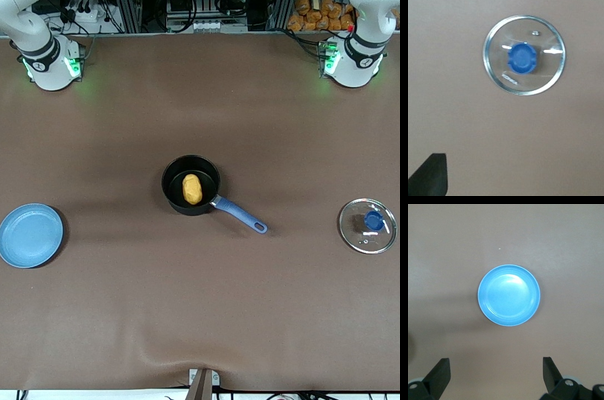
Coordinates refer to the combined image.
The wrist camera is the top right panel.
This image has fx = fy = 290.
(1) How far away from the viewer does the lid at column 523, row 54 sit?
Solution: 566 millimeters
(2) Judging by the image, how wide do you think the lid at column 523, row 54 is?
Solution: 173 millimeters
